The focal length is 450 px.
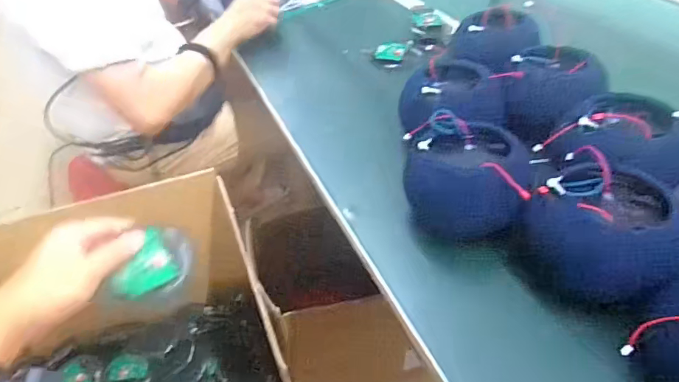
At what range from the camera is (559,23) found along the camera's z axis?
1186 millimetres

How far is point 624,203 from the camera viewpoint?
0.442 meters

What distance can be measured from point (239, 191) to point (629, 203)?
1.339 meters

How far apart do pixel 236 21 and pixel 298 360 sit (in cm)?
85.8

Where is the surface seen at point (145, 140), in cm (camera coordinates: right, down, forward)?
(-42.5, -10.9, 96.6)

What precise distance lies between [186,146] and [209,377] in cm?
50.1

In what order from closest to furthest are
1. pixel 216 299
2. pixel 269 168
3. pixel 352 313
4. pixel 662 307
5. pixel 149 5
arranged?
pixel 662 307 < pixel 216 299 < pixel 149 5 < pixel 352 313 < pixel 269 168

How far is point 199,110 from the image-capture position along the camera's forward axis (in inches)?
39.10

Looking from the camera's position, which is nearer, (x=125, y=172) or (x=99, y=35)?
(x=99, y=35)

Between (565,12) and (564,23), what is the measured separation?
28 millimetres

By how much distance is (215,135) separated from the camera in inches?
41.41

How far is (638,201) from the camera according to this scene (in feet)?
1.417

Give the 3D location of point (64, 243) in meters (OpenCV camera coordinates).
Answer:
(-0.268, 0.052, 0.424)

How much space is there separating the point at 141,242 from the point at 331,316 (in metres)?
0.806

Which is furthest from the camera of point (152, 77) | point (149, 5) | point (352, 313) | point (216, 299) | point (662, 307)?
point (352, 313)

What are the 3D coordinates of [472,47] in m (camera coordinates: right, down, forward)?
(0.193, -0.208, 0.674)

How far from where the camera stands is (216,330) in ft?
2.828

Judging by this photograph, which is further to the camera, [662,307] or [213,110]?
[213,110]

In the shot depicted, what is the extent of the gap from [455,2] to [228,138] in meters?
0.631

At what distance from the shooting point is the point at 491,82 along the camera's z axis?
582mm

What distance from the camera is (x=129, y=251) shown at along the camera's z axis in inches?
17.56

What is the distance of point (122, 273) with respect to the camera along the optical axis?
43.9cm
